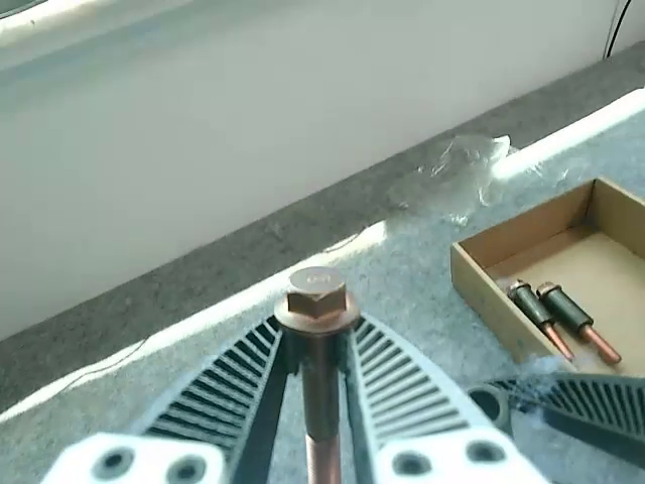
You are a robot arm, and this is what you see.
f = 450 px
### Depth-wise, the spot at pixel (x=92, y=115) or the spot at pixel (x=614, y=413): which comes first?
The spot at pixel (x=614, y=413).

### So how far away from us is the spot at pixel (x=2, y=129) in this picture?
Approximately 15.0 inches.

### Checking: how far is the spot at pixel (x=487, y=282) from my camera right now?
Approximately 13.4 inches.

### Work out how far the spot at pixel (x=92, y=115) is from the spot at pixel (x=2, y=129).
Approximately 2.8 inches.

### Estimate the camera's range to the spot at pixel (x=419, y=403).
Approximately 3.5 inches.

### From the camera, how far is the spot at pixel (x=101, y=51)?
Approximately 14.9 inches.

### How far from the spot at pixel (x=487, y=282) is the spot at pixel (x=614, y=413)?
Approximately 7.5 inches.

